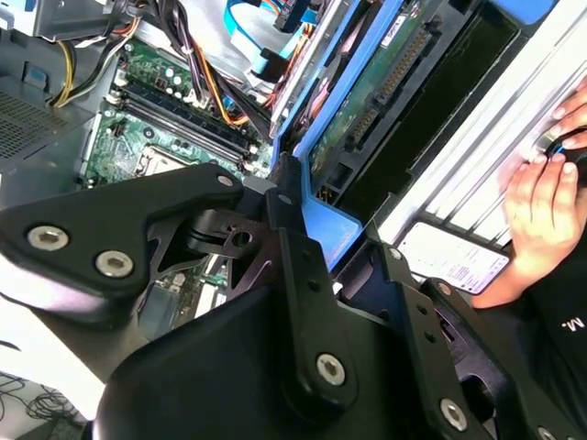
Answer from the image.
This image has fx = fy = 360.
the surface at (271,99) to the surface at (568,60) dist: 12.3 inches
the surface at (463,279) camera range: 19.9 inches
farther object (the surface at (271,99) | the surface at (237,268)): the surface at (271,99)
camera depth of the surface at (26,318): 2.5 inches
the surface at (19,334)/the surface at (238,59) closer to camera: the surface at (19,334)
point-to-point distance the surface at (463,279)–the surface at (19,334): 20.9 inches
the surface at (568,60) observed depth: 14.6 inches
